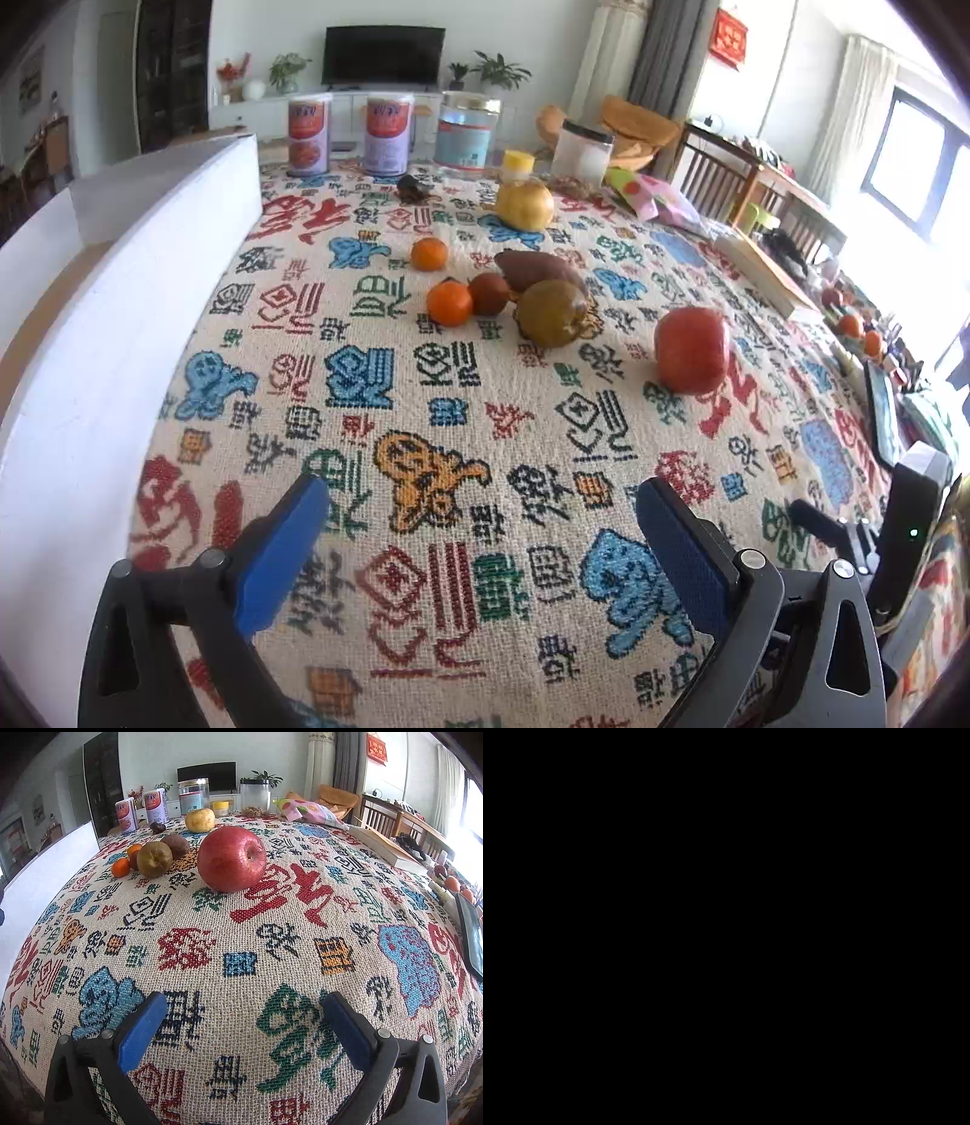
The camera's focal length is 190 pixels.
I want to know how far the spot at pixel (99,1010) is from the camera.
Roughly 0.100m.
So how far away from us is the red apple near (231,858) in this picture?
About 0.145m from the camera.
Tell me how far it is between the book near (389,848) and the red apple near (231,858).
Roughly 0.372m in a straight line.
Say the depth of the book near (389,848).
I'd say 0.273m.
